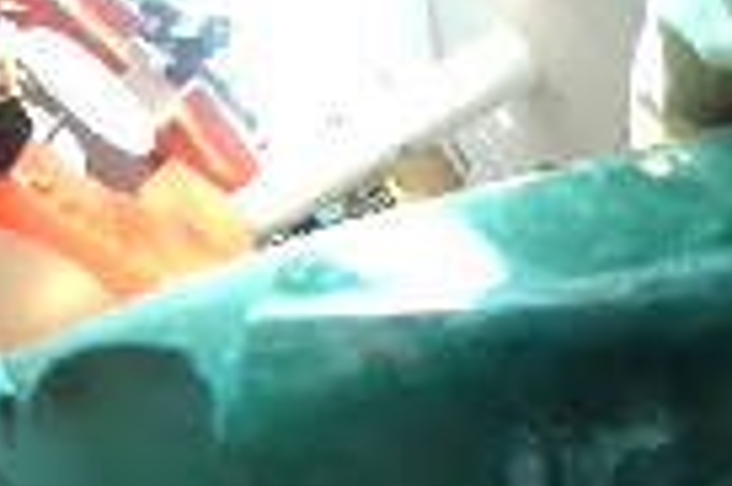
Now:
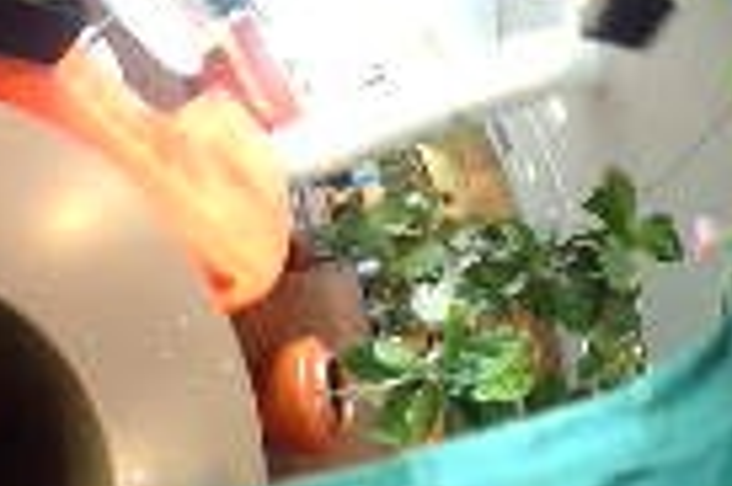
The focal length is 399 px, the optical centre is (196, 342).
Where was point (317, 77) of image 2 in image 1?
[274, 132]
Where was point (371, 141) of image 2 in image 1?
[331, 184]
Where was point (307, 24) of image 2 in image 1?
[259, 83]
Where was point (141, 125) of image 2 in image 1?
[101, 212]
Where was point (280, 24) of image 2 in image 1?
[234, 87]
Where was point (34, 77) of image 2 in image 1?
out of view
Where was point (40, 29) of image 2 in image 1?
out of view
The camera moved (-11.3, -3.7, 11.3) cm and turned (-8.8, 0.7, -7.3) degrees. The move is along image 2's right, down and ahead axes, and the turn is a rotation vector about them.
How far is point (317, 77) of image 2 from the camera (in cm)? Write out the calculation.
Same point in image 1: (274, 132)
Lens distortion: too large to triangulate
Depth by eye ≈ 428.6 cm
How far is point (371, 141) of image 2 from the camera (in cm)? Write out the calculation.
Same point in image 1: (331, 184)
Lens distortion: too large to triangulate
Depth by eye ≈ 274.0 cm
